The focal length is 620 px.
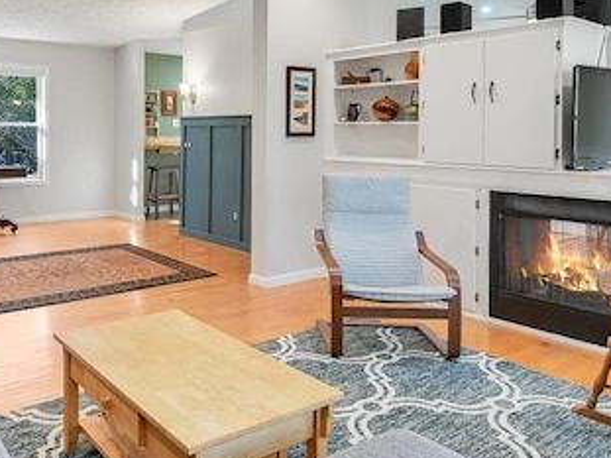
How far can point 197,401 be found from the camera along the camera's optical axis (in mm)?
1884

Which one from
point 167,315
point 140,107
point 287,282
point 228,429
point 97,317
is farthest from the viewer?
point 140,107

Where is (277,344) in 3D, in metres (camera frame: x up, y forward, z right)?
(-0.65, 3.63, -0.18)

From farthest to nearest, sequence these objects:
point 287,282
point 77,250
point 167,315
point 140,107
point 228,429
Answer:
point 140,107
point 77,250
point 287,282
point 167,315
point 228,429

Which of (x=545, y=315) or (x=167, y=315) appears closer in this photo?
(x=167, y=315)

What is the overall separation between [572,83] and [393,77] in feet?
4.83

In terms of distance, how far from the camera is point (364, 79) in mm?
5123

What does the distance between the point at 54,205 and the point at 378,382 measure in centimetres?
612

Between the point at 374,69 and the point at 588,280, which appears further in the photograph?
the point at 374,69

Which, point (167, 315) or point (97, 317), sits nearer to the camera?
point (167, 315)

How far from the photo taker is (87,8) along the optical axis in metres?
5.96

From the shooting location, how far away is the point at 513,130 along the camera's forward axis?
414 cm

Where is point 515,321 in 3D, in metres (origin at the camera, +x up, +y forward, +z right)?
(-0.55, 4.22, 1.26)

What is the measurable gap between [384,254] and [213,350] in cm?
189

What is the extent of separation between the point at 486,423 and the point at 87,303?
8.73ft

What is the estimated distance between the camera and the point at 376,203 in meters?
4.06

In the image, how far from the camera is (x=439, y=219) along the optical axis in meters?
4.52

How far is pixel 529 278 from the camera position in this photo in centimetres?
420

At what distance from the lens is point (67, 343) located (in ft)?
7.31

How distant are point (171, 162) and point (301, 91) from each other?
4.11 m

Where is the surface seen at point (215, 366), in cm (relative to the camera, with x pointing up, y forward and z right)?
(-46, 214, -32)

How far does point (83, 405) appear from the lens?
2.71m

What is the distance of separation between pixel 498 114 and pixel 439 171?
1.84 feet
